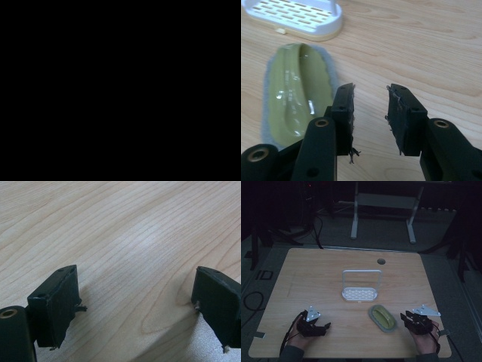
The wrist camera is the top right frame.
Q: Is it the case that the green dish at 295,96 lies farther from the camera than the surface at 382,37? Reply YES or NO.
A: NO.
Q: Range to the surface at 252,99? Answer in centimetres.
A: Roughly 18.4 centimetres.
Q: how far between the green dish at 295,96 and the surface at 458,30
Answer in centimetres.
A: Roughly 25.5 centimetres.
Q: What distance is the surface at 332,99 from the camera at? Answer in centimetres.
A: Roughly 15.9 centimetres.
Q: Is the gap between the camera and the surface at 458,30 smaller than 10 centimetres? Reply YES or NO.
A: NO.
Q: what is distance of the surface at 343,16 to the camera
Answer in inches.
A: Roughly 10.6 inches.
